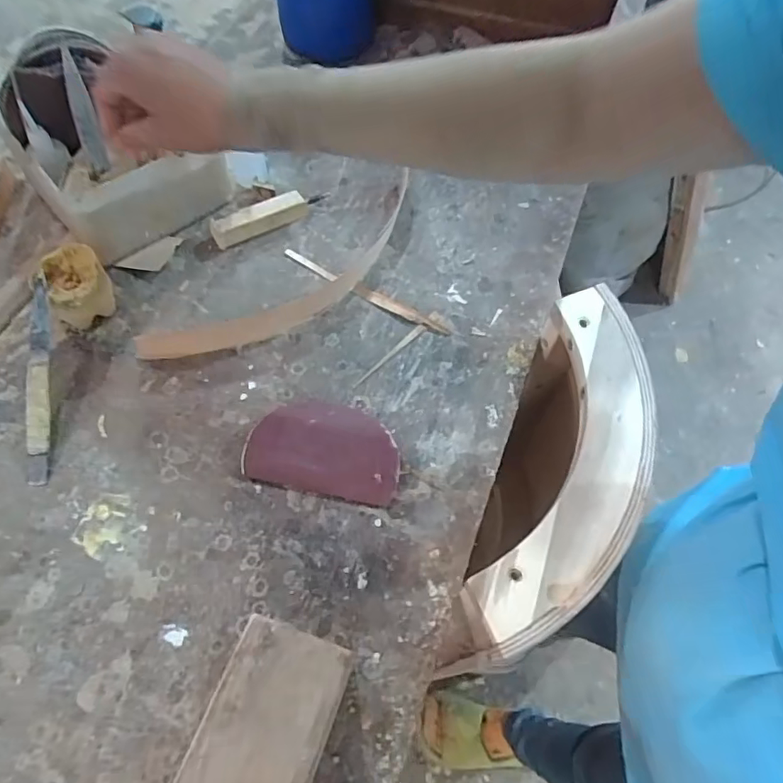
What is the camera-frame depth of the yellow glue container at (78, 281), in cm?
46.6
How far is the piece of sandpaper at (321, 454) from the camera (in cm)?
42.8
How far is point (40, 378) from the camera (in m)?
0.416
